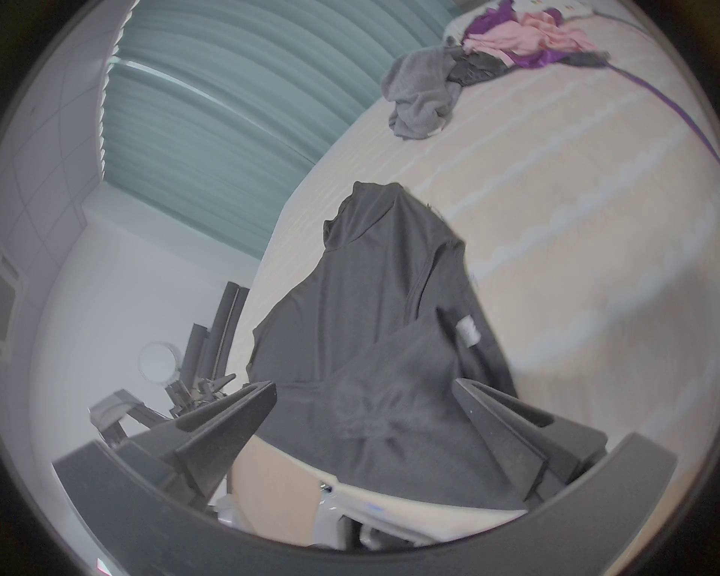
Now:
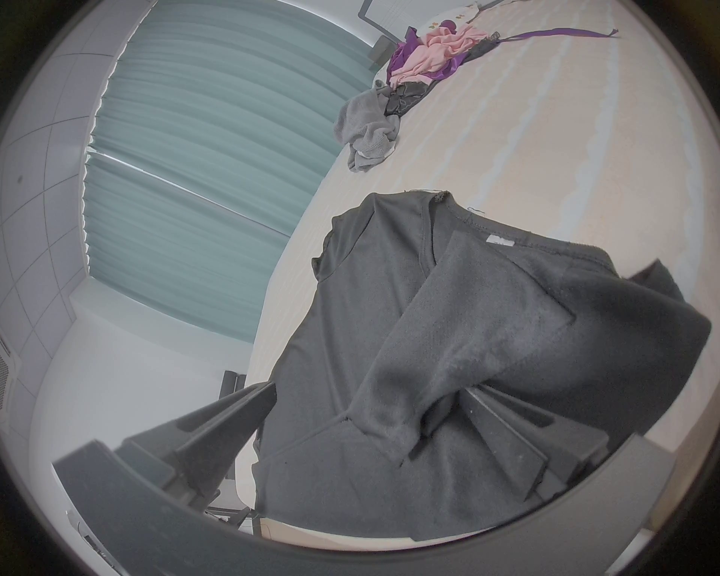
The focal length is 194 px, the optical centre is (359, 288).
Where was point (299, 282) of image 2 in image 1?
[310, 231]
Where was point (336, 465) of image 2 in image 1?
[304, 414]
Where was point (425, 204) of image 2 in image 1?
[435, 244]
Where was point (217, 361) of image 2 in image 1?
[222, 272]
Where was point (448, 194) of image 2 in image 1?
[461, 243]
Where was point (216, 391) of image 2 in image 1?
[217, 301]
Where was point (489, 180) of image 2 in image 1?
[503, 255]
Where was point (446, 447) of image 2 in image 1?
[368, 441]
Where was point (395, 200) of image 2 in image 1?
[414, 209]
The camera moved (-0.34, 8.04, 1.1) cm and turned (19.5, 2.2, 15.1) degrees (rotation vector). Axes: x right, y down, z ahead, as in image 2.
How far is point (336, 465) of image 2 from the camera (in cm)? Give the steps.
In image 1: (304, 414)
Lens distortion: too large to triangulate
Estimated depth ≈ 13.7 cm
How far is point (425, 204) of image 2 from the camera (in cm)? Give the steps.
In image 1: (435, 244)
Lens distortion: small
Without the rotation = (435, 244) rotated by (-19.5, -2.2, -15.1) degrees = (419, 294)
Parallax in y = 294 − 204 = 90 px
Pixels from centre = 294 − 288 = 6 px
Depth = (focal length × move down − pixels from centre × move ahead) ÷ parallax = (194 × 8.04 − 6 × 1.1) ÷ 90 = (1559.76 − 6.6) ÷ 90 = 1553.16 ÷ 90 = 17.3 cm
